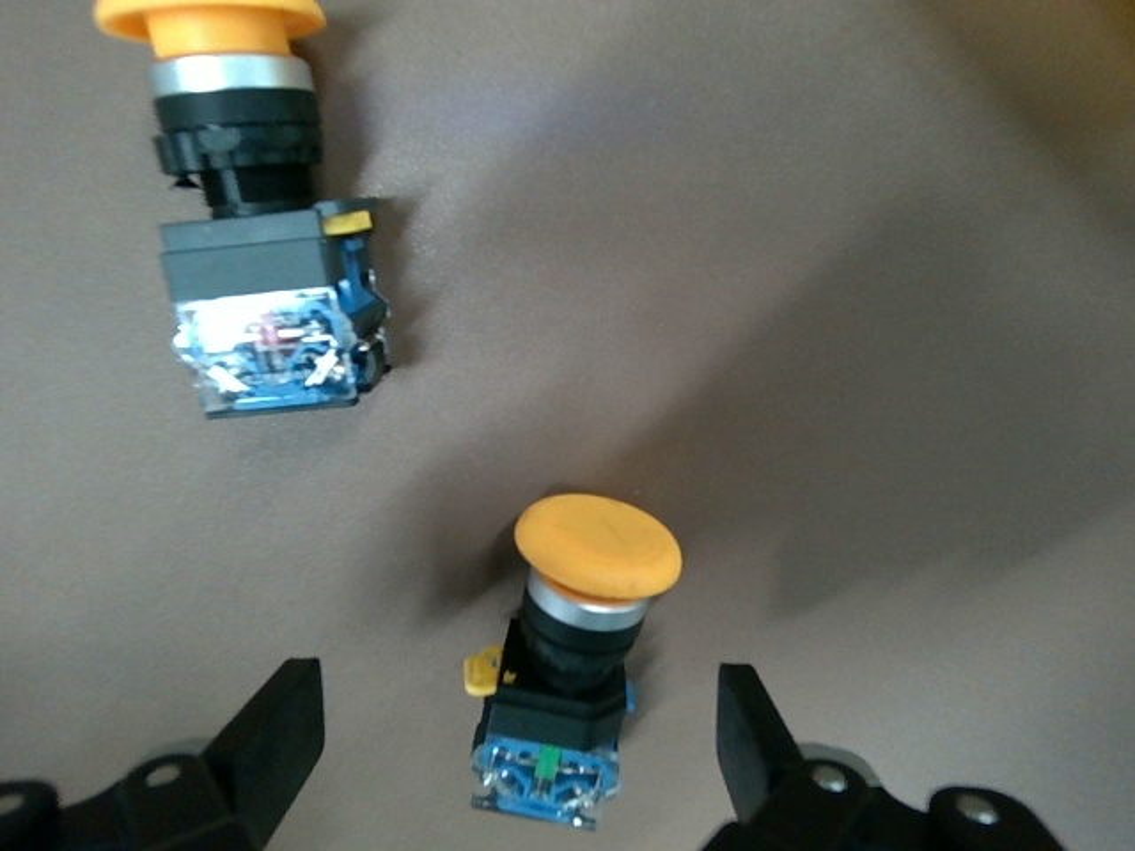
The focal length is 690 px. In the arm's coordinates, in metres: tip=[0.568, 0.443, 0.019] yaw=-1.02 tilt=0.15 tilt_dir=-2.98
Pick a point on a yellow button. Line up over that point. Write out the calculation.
Yellow button: at (564, 665)
Spot straight below the gripper: (526, 677)
Offset right in the picture ≈ 0.011 m
Offset up in the picture ≈ 0.008 m
Picture right, in the arm's axes = (cos(yaw), sin(yaw)) = (cos(-1.02), sin(-1.02)) = (0.523, -0.852)
Picture up, in the arm's axes = (-sin(yaw), cos(yaw)) = (0.852, 0.523)
Move = offset right * picture right + offset up * picture up = 0.011 * (0.523, -0.852) + 0.008 * (0.852, 0.523) = (0.013, -0.005) m
New position = tip + move = (0.568, 0.443) + (0.013, -0.005) = (0.581, 0.438) m
Distance to move = sqrt(0.013^2 + (-0.005)^2) = 0.014 m
Lined up to begin with (within 0.02 m)? 0.014 < 0.02, so yes
